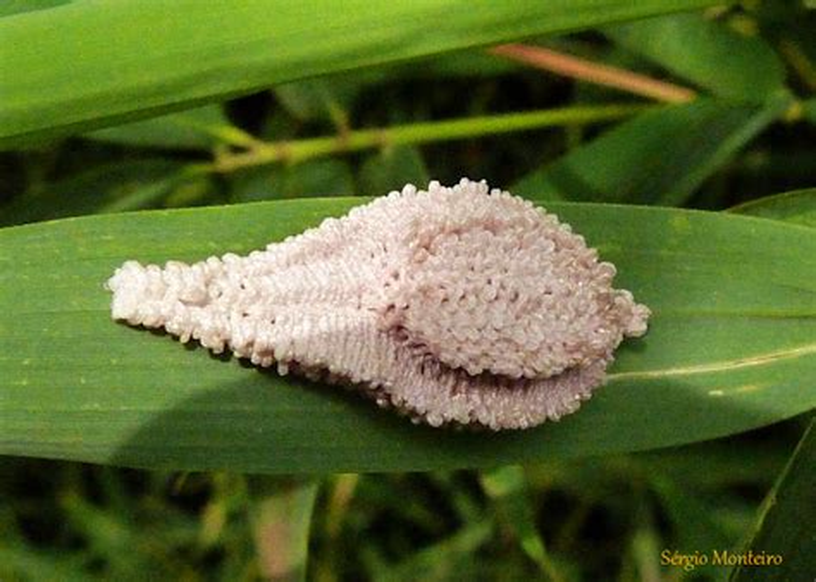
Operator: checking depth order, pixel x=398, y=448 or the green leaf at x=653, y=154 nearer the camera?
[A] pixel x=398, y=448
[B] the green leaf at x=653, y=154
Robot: A
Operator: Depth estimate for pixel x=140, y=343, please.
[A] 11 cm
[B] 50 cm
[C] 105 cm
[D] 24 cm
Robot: A
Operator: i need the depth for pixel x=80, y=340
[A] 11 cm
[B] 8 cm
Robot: A
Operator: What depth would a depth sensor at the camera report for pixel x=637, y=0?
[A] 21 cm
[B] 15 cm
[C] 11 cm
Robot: C
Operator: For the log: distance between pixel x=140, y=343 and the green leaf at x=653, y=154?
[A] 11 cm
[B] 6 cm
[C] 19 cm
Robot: B
